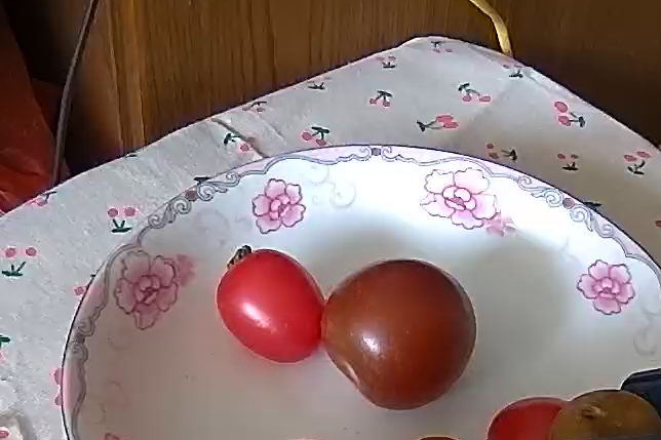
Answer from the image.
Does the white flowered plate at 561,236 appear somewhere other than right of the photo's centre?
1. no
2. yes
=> 1
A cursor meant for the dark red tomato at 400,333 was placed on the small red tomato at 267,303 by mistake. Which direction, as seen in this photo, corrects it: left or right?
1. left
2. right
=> 2
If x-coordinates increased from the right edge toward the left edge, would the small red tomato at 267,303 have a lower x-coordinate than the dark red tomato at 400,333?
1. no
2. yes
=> 1
